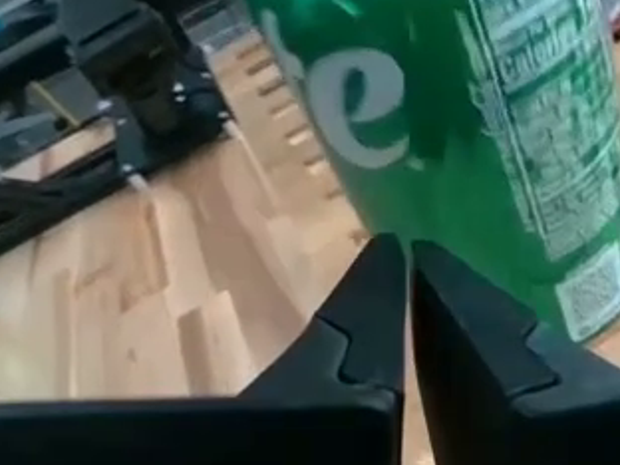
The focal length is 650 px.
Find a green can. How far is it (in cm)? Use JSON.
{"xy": [465, 72], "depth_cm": 11.9}
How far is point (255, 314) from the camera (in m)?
0.45
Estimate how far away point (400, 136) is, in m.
0.13
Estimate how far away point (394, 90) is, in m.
0.12
